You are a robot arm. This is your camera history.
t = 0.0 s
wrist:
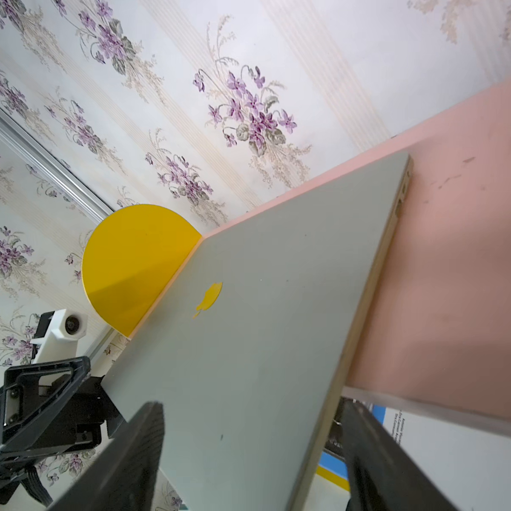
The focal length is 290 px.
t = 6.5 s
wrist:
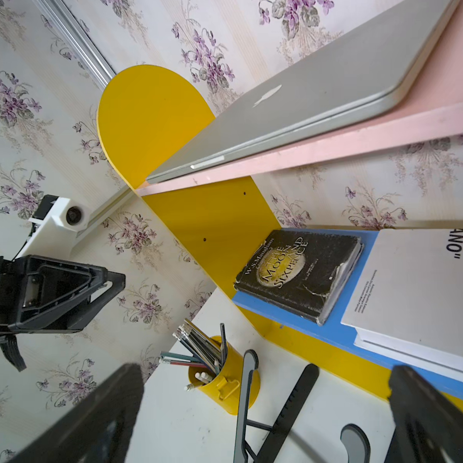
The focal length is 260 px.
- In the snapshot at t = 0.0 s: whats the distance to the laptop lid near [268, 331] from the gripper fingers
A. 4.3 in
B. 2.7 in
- B
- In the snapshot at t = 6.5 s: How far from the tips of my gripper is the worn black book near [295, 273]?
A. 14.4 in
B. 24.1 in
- A
